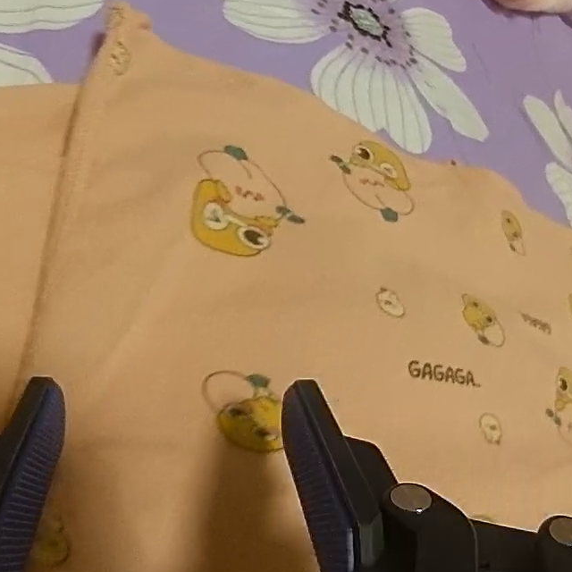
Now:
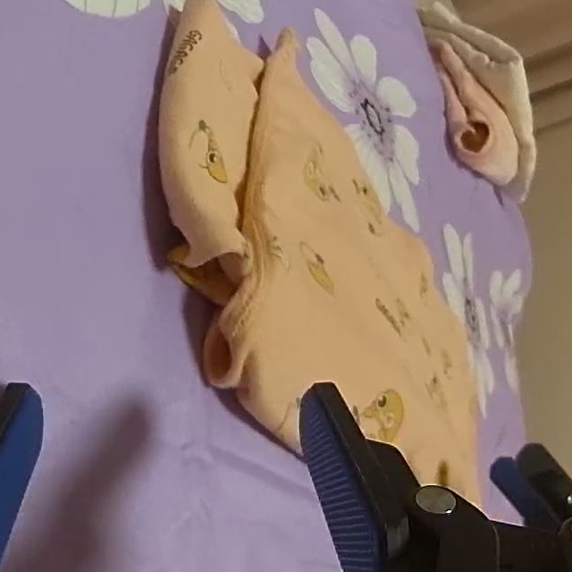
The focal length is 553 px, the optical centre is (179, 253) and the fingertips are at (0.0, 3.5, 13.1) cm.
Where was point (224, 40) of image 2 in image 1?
out of view
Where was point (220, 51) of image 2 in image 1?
out of view
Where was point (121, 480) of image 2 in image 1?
out of view
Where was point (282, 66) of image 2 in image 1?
[114, 76]
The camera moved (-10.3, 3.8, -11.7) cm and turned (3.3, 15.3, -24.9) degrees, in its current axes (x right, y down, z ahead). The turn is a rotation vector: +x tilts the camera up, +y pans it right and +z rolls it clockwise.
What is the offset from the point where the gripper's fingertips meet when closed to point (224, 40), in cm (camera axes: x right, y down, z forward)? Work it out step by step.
Same point in image 1: out of view, so can't triangulate
Estimated depth ≈ 25.3 cm
Right of the camera ≈ 2.2 cm
Down from the camera ≈ -10.3 cm
From the fingertips = (right, down, depth) − fingertips = (2.2, -10.3, 25.3) − (0.0, 3.5, 13.1) = (2.2, -13.8, 12.2) cm
Would the fingertips close on that exact spot? no
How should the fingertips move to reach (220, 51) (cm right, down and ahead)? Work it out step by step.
Same point in image 1: out of view, so can't triangulate
Estimated depth ≈ 24.4 cm
Right of the camera ≈ 1.9 cm
Down from the camera ≈ -9.4 cm
From the fingertips = (right, down, depth) − fingertips = (1.9, -9.4, 24.4) − (0.0, 3.5, 13.1) = (1.9, -12.9, 11.3) cm
Would the fingertips close on that exact spot? no
